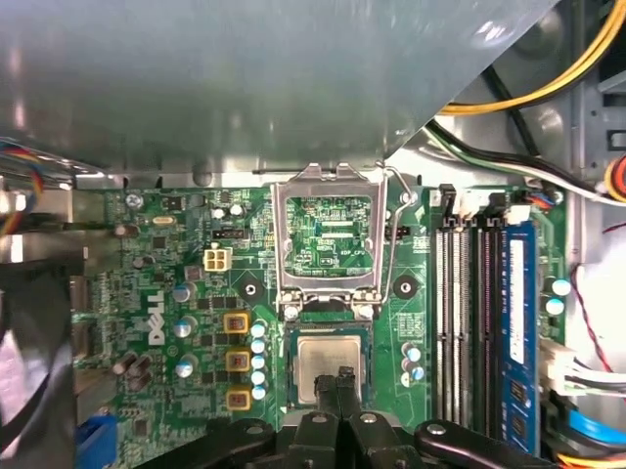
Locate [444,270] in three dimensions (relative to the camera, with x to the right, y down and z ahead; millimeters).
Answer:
(64, 15, 188)

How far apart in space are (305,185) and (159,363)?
11.4 cm

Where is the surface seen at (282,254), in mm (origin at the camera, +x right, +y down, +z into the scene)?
(-13, 7, 178)

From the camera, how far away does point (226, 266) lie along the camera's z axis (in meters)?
0.178

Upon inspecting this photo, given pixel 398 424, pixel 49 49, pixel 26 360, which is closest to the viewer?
pixel 49 49

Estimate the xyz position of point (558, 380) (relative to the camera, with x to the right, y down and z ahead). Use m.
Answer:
(0.108, 0.062, 0.169)

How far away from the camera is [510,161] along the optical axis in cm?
18.6

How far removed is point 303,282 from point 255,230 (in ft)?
0.113

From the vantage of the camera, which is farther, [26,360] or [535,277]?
[535,277]

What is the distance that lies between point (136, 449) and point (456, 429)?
0.528 feet

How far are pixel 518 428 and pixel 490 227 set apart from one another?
0.090 meters

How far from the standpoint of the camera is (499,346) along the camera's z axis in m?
0.183

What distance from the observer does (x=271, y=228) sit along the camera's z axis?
188 mm

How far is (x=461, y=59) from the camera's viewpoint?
0.069 m

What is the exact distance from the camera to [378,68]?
0.072 m

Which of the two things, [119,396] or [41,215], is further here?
[119,396]

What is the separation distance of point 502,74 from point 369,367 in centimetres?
16.4

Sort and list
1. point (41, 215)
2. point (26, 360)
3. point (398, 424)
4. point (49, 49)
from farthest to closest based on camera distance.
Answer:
point (41, 215) → point (26, 360) → point (398, 424) → point (49, 49)

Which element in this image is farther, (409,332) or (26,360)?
(409,332)

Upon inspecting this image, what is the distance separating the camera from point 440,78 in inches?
3.03

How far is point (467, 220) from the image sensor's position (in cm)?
17.7

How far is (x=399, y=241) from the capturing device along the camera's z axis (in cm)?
18.9

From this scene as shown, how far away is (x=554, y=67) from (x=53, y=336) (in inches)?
10.11
